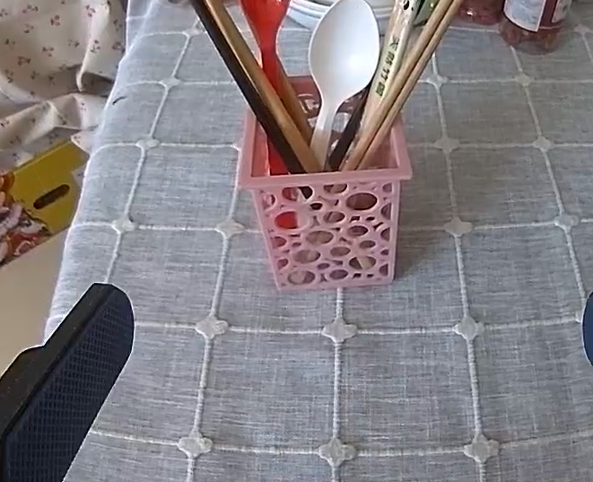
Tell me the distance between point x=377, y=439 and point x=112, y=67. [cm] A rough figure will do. 55 centimetres
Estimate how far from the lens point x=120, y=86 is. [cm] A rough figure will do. 45 centimetres
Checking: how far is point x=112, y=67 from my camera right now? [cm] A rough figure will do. 63 centimetres
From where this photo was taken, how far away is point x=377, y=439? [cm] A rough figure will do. 27 centimetres
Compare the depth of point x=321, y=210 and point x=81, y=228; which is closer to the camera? Point x=321, y=210
